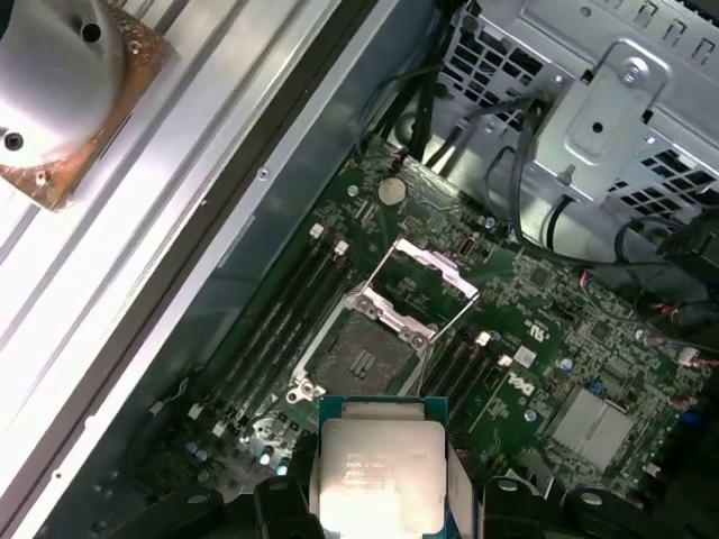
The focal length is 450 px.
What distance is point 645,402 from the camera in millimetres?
318

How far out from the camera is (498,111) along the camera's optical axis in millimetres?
314

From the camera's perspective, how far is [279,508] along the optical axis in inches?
3.84

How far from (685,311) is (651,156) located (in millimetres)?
121

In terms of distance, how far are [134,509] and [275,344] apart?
12.7 centimetres

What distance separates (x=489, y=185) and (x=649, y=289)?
13.8 cm

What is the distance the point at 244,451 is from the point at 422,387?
134 millimetres

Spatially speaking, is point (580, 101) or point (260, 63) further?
point (260, 63)

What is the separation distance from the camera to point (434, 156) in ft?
1.102

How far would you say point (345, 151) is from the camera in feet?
1.015

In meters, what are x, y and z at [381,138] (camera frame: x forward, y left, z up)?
(0.323, -0.017, 0.098)

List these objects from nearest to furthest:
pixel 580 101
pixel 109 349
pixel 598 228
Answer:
1. pixel 109 349
2. pixel 580 101
3. pixel 598 228

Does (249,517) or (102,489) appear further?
(102,489)

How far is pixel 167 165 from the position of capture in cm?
34.3

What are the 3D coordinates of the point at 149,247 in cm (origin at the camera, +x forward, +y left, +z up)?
(34.1, 15.9, 2.0)

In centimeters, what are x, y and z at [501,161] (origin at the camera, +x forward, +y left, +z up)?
(33.7, -10.9, 8.6)

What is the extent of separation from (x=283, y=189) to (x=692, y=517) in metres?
0.314

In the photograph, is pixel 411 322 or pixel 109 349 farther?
pixel 411 322

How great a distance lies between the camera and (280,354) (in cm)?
31.6

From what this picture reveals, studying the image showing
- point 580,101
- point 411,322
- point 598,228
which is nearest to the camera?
point 580,101

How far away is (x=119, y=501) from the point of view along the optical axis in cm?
25.2

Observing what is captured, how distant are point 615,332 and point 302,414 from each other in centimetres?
23.2

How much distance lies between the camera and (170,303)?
168 mm
